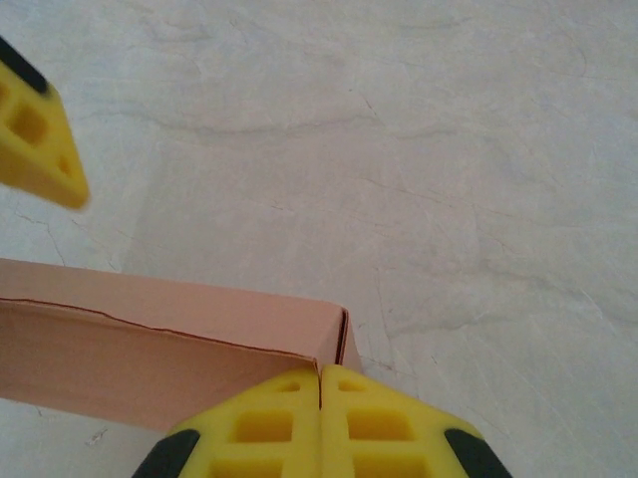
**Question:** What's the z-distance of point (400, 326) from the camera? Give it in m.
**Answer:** 0.215 m

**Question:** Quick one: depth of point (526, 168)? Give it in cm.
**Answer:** 25.7 cm

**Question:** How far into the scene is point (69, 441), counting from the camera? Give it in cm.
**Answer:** 20.6 cm

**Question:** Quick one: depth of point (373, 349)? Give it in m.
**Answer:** 0.211 m

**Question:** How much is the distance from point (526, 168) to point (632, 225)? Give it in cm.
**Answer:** 6.7 cm

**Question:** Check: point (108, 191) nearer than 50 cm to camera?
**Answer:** Yep

